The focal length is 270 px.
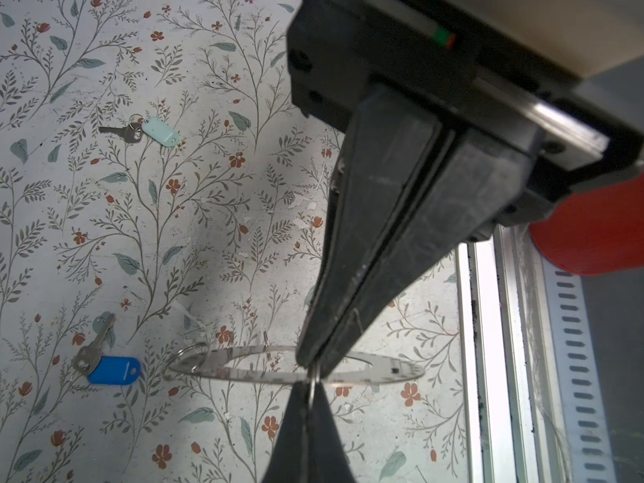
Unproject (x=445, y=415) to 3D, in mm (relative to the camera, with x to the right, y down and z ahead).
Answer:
(114, 151, 259)

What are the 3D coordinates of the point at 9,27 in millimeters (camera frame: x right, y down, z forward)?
(-412, -263, 333)

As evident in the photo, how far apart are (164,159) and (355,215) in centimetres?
30.9

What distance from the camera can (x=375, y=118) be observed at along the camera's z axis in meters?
0.07

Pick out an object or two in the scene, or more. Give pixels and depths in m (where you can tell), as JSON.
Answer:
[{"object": "mint-tagged key", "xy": [160, 132], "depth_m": 0.309}, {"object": "blue-tagged key", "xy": [114, 370], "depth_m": 0.240}, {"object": "keyring", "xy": [387, 370]}, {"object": "worktop", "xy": [44, 250], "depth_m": 0.265}]

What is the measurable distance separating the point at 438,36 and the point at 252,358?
0.851ft

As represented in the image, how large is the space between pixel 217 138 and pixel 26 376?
0.29 metres

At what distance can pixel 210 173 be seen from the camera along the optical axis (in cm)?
30.3

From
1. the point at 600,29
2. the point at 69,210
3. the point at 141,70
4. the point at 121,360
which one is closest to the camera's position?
the point at 600,29

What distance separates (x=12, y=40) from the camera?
0.33 meters

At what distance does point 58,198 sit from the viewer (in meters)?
0.28

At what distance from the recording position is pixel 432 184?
71mm

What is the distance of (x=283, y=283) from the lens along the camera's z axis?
0.28 m

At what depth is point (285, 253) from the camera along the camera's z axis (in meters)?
0.29

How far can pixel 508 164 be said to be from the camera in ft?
0.23

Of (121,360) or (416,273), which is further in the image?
(121,360)

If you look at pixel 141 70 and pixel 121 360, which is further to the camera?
pixel 141 70

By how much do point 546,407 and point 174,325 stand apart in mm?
363
